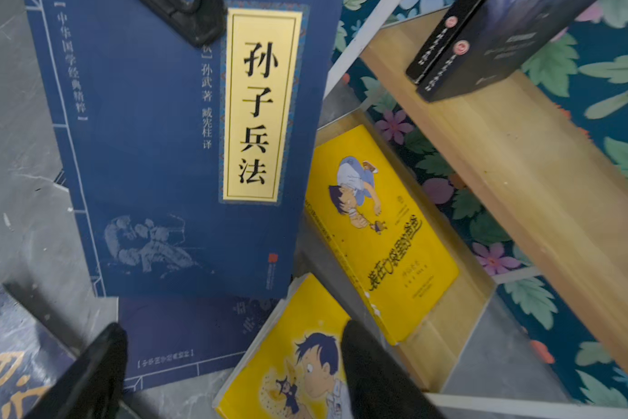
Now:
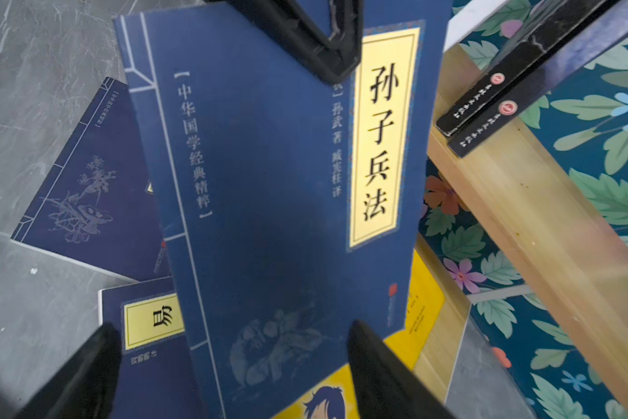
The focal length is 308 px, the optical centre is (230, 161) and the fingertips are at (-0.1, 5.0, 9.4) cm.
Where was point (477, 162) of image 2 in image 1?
[451, 108]
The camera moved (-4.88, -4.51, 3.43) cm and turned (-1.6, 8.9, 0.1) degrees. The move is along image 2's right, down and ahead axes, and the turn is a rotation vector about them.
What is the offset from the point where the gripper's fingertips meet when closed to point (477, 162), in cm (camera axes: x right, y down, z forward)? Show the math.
Same point in image 1: (451, 108)
Lens distortion: small
Corrected for the turn = (451, 108) rotated by (1.6, -8.9, -0.1) degrees = (386, 104)
Parallax in x = 386 - 477 = -91 px
Pixels from centre = 386 - 230 = 156 px
Depth = (focal length · move right - pixels from centre · move ahead) / parallax = (308 · (-4.88) - 156 · 3.43) / (-91) = (-1503.04 - 535.08) / (-91) = -2038.12 / (-91) = 22.4 cm
Right of the camera = (x - centre x) · depth / focal length = (477 - 230) · 22.4 / 308 = 18.0 cm
Down from the camera = (y - centre y) · depth / focal length = (162 - 161) · 22.4 / 308 = 0.1 cm
Offset = (right, down, depth) - fingertips = (18.0, 0.1, 22.4) - (-0.1, 5.0, 9.4) = (18.1, -4.9, 13.0) cm
Would the fingertips close on that exact spot? no
